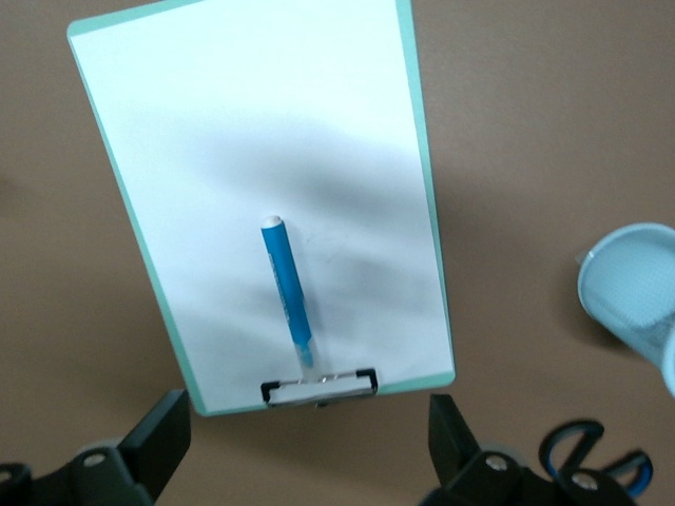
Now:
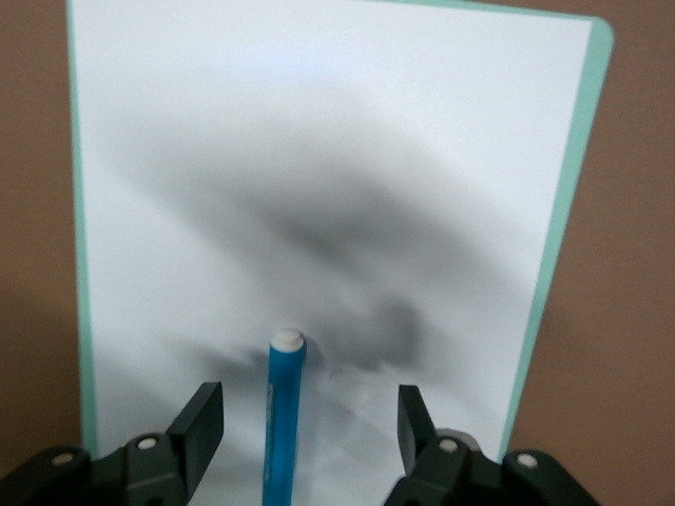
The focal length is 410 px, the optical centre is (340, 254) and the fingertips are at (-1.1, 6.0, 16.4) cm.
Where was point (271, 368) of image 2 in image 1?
[267, 244]
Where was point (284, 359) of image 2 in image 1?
[272, 233]
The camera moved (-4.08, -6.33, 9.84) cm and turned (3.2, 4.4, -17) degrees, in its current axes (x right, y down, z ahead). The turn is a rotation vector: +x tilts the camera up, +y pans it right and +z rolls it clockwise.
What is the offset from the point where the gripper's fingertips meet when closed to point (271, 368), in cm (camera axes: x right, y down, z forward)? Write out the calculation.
In image 1: (267, 244)
Lens distortion: small
Without the rotation = (267, 244) rotated by (-3.2, -4.4, 17) degrees = (237, 241)
Disparity in y = 241 - 368 = -127 px
Pixels from centre = 241 - 254 = -13 px
Depth = (focal length × move down - pixels from centre × move ahead) / disparity = (410 × (-6.33) - (-13) × 9.84) / (-127) = (-2595.3 - (-127.92)) / (-127) = -2467.38 / (-127) = 19.4 cm
Right of the camera = (x - centre x) × depth / focal length = (271 - 340) × 19.4 / 410 = -3.3 cm
Down from the camera = (y - centre y) × depth / focal length = (368 - 254) × 19.4 / 410 = 5.4 cm
From the fingertips = (right, down, depth) - fingertips = (-3.3, 5.4, 19.4) - (-1.1, 6.0, 16.4) = (-2.2, -0.6, 3.0) cm
Between the fingers? no
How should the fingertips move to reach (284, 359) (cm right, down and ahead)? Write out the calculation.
In image 1: (272, 233)
Lens distortion: small
Without the rotation = (272, 233) rotated by (-3.2, -4.4, 17) degrees = (246, 232)
Disparity in y = 232 - 359 = -127 px
Pixels from centre = 232 - 254 = -22 px
Depth = (focal length × move down - pixels from centre × move ahead) / disparity = (410 × (-6.33) - (-22) × 9.84) / (-127) = (-2595.3 - (-216.48)) / (-127) = -2378.82 / (-127) = 18.7 cm
Right of the camera = (x - centre x) × depth / focal length = (284 - 340) × 18.7 / 410 = -2.6 cm
Down from the camera = (y - centre y) × depth / focal length = (359 - 254) × 18.7 / 410 = 4.8 cm
From the fingertips = (right, down, depth) - fingertips = (-2.6, 4.8, 18.7) - (-1.1, 6.0, 16.4) = (-1.5, -1.2, 2.3) cm
Between the fingers? no
